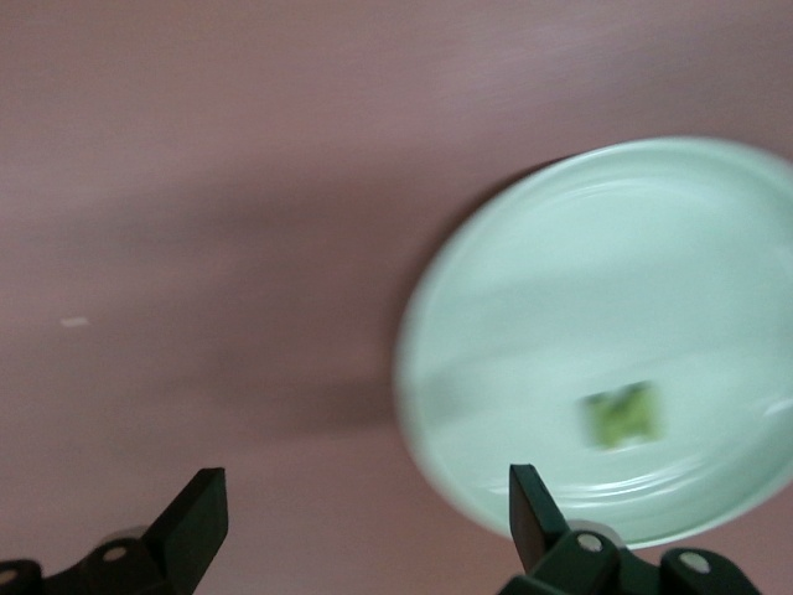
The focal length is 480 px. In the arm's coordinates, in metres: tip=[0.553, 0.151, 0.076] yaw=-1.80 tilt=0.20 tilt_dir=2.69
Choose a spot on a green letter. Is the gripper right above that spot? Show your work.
Green letter: at (623, 417)
Spot straight below the gripper: (382, 371)
Error right in the picture ≈ 0.120 m
Error up in the picture ≈ -0.022 m
Picture right, in the arm's axes = (cos(yaw), sin(yaw)) = (cos(-1.80), sin(-1.80)) = (-0.227, -0.974)
Picture up, in the arm's axes = (-sin(yaw), cos(yaw)) = (0.974, -0.227)
Move = error right × picture right + error up × picture up = 0.120 × (-0.227, -0.974) + (-0.022) × (0.974, -0.227) = (-0.049, -0.112) m
New position = tip + move = (0.553, 0.151) + (-0.049, -0.112) = (0.504, 0.039) m
Length of the move = √((-0.049)² + (-0.112)²) = 0.122 m
Lined up (within 0.02 m)? 0.122 ≥ 0.02, so no
